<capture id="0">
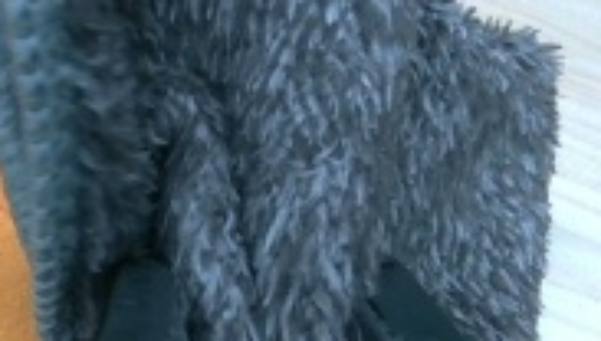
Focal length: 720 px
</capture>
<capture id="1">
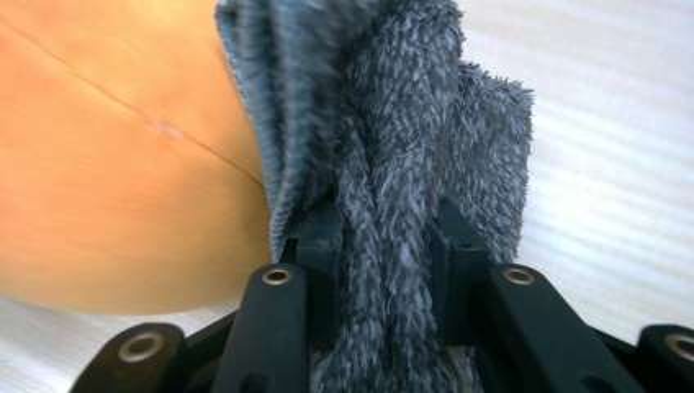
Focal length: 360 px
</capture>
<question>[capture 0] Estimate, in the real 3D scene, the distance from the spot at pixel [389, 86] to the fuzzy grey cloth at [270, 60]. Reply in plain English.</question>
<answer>Straight line: 16 mm.</answer>
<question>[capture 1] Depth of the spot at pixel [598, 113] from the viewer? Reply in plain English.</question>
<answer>Around 183 mm.</answer>
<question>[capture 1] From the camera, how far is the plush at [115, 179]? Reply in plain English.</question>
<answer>85 mm from the camera.</answer>
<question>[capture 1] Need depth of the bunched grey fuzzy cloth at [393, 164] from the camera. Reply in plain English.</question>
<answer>90 mm from the camera.</answer>
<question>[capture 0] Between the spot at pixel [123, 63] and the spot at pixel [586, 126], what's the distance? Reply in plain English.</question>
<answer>Approximately 198 mm.</answer>
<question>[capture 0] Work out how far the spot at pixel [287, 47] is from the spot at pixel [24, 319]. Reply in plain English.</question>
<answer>That's roughly 48 mm.</answer>
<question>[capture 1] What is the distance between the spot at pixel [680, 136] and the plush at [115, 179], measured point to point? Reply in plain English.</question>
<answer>I'd say 243 mm.</answer>
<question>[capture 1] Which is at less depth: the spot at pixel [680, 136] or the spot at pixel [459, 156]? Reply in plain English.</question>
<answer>The spot at pixel [459, 156], I think.</answer>
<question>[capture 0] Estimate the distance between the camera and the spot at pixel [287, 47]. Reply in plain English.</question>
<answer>Around 94 mm.</answer>
